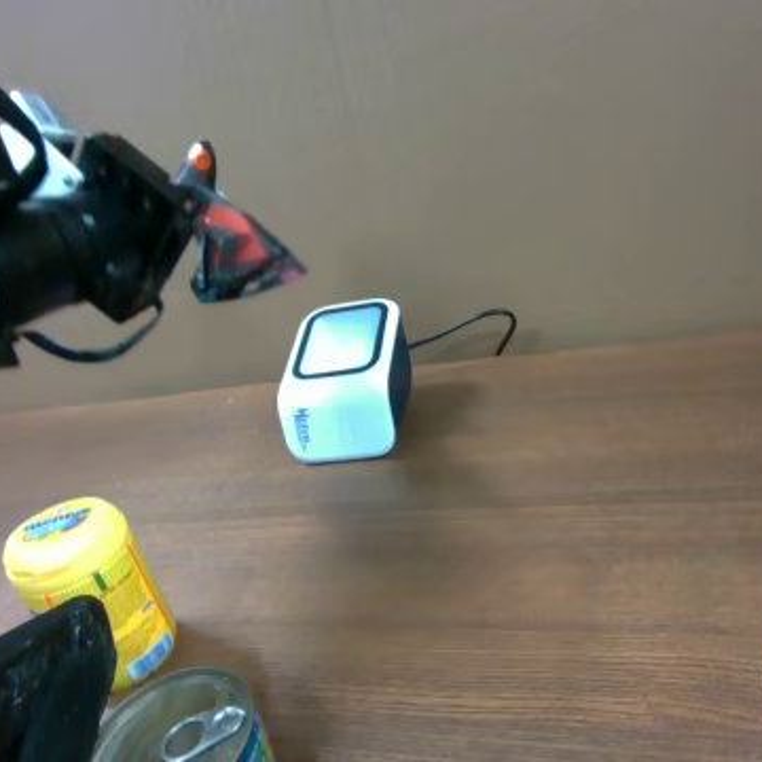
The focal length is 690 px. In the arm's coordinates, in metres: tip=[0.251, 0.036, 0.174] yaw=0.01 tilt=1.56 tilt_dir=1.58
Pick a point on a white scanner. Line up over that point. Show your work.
White scanner: pixel (343, 382)
Where the gripper would land: below the picture
Error right in the picture ~ -0.106 m
Error up in the picture ~ 0.394 m
Picture right, in the arm's axes = (cos(yaw), sin(yaw)) = (cos(0.01), sin(0.01)) = (1.000, 0.010)
Picture up, in the arm's axes = (-sin(yaw), cos(yaw)) = (-0.010, 1.000)
Move = error right * picture right + error up * picture up = -0.106 * (1.000, 0.010) + 0.394 * (-0.010, 1.000) = (-0.110, 0.393) m
Target = tip + move = (0.251, 0.036) + (-0.110, 0.393) = (0.141, 0.429) m
Length of the move = sqrt((-0.110)**2 + 0.393**2) = 0.408 m
Lined up before the move (within 0.02 m)? 0.408 >= 0.02, so no
